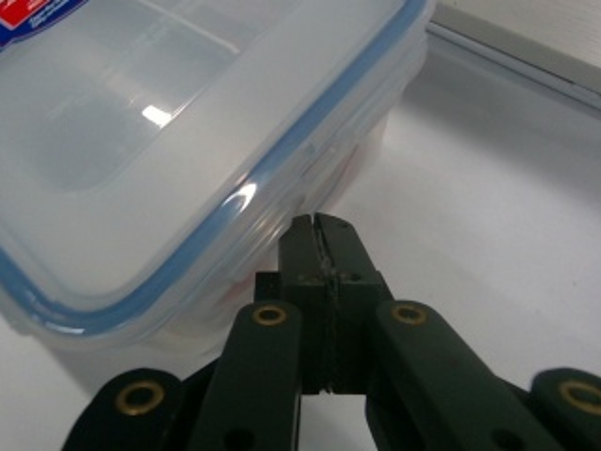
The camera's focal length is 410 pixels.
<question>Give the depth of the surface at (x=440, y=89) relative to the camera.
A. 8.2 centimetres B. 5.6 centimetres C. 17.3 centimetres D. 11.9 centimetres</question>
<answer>C. 17.3 centimetres</answer>
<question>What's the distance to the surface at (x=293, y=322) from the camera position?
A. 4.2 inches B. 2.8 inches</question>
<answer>B. 2.8 inches</answer>
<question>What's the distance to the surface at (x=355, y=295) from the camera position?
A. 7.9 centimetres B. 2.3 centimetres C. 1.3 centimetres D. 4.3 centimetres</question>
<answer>A. 7.9 centimetres</answer>
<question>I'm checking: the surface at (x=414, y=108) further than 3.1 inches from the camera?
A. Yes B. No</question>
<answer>A. Yes</answer>
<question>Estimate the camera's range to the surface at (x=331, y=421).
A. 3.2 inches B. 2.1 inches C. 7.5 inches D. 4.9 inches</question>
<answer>D. 4.9 inches</answer>
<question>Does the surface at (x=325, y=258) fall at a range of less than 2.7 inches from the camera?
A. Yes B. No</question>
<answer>B. No</answer>
